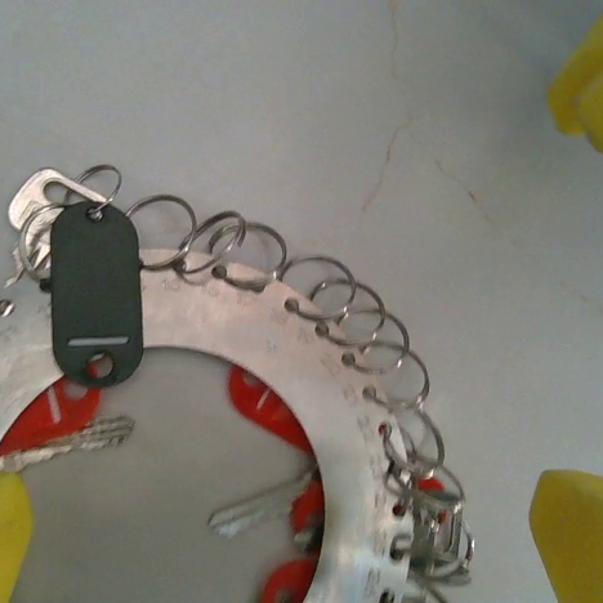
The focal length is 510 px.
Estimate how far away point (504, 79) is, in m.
0.191
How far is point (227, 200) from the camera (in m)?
0.152
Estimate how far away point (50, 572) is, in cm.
12.2
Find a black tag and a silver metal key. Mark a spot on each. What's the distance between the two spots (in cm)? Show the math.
Black tag: at (95, 254), depth ≈ 12.9 cm
Silver metal key: at (269, 505), depth ≈ 13.9 cm
Difference in the image plane ≈ 8.1 cm
Depth difference = 13.9 - 12.9 = 1.0 cm
Total distance = √(difference in the image plane² + depth difference²) = √(8.1² + 1.0²) = 8.2 cm
